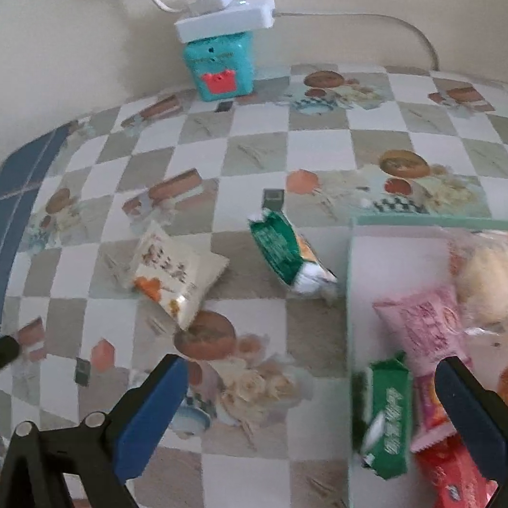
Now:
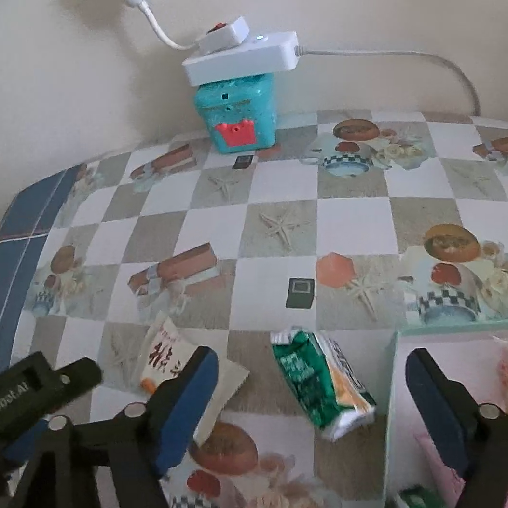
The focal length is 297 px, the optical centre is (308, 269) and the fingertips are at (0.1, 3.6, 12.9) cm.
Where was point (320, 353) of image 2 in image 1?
[287, 223]
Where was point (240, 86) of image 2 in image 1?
[224, 42]
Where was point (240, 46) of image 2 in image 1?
[225, 9]
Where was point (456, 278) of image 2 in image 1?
[407, 189]
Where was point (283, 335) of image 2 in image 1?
[258, 214]
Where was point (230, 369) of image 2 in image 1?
[212, 259]
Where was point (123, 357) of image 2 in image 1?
[116, 269]
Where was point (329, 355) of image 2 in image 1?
[295, 228]
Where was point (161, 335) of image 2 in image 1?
[152, 239]
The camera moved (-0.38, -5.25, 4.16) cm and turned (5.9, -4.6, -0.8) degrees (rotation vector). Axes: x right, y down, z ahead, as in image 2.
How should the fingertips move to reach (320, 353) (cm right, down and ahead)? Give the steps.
Match in image 1: (287, 223)
Lens distortion: small
Without the rotation = (287, 223) rotated by (-5.9, 4.6, 0.8) degrees = (311, 254)
Parallax in y = 254 - 353 = -99 px
Pixels from centre = 254 - 269 = -15 px
Depth = (focal length * move down - pixels from centre * move ahead) / parallax = (297 * (-5.25) - (-15) * 4.16) / (-99) = (-1559.25 - (-62.4)) / (-99) = -1496.85 / (-99) = 15.1 cm
Right of the camera ≈ 0.6 cm
Down from the camera ≈ 4.5 cm
From the fingertips = (right, down, depth) - fingertips = (0.6, 4.5, 15.1) - (0.1, 3.6, 12.9) = (0.5, 0.9, 2.2) cm
Between the fingers? no
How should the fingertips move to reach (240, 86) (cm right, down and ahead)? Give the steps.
Match in image 1: (224, 42)
Lens distortion: too large to triangulate
Depth ≈ 24.4 cm
Right of the camera ≈ -6.7 cm
Down from the camera ≈ -17.8 cm
From the fingertips = (right, down, depth) - fingertips = (-6.7, -17.8, 24.4) - (0.1, 3.6, 12.9) = (-6.8, -21.4, 11.5) cm
Between the fingers? no
